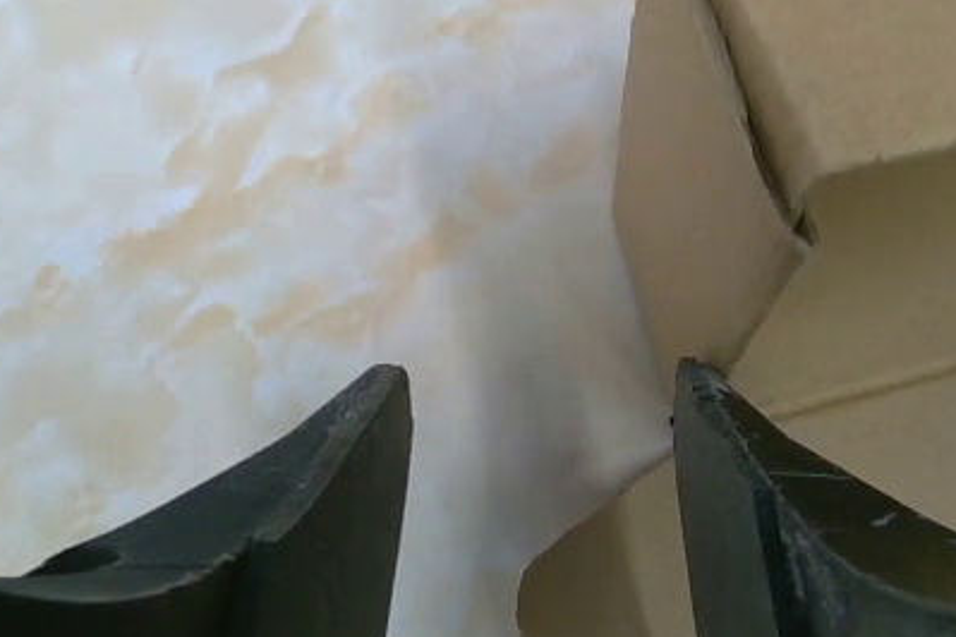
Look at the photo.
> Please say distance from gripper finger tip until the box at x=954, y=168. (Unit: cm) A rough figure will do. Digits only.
7
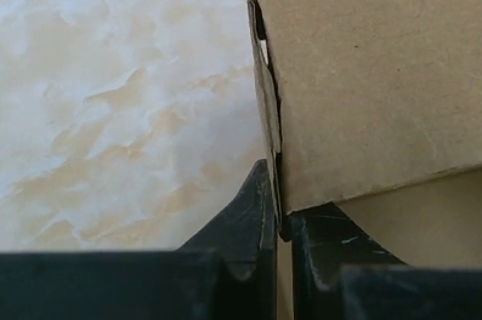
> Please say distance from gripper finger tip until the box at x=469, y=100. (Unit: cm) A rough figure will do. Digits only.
6
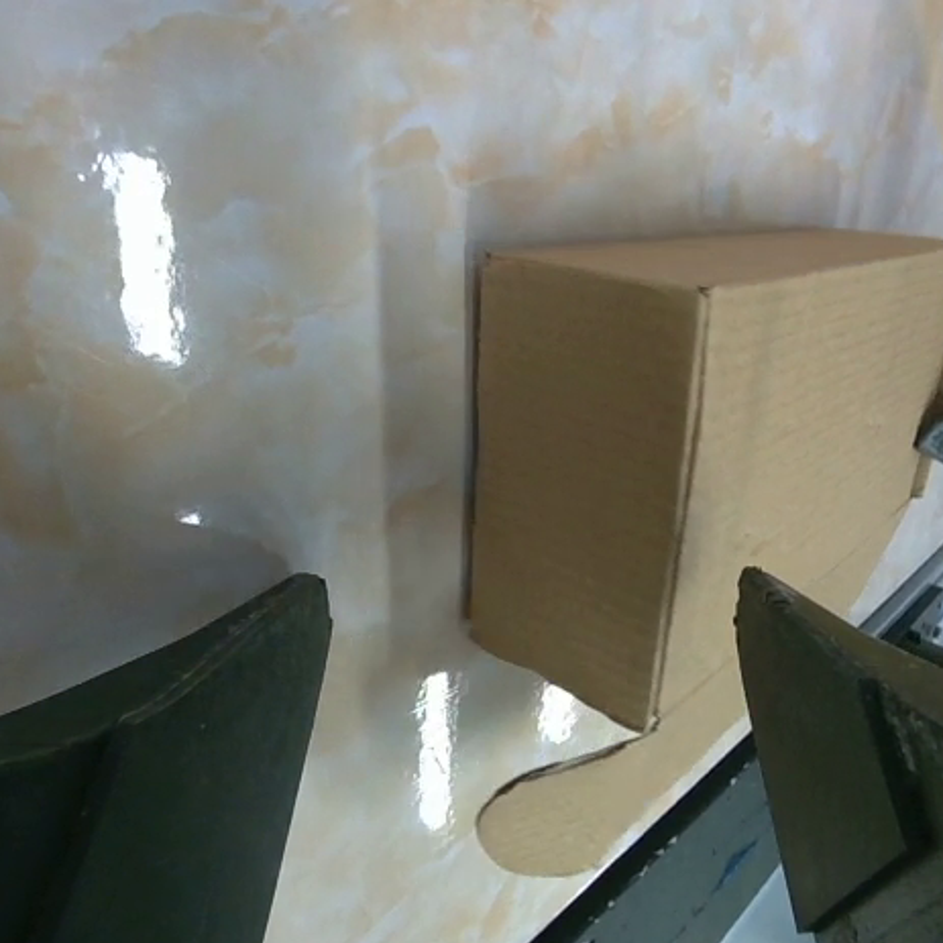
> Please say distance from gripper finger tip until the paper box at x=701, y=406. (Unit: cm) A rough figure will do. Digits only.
5
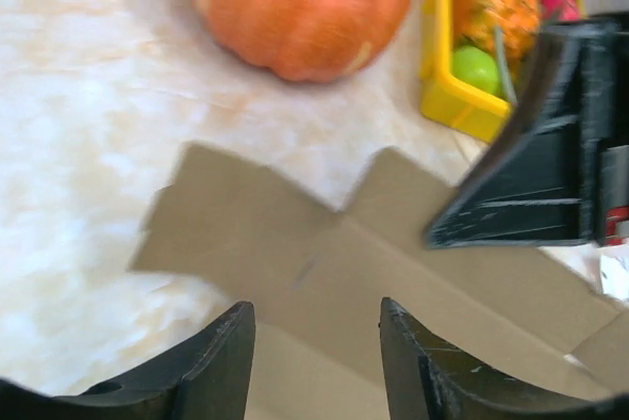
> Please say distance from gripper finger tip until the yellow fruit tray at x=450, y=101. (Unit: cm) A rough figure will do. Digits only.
37
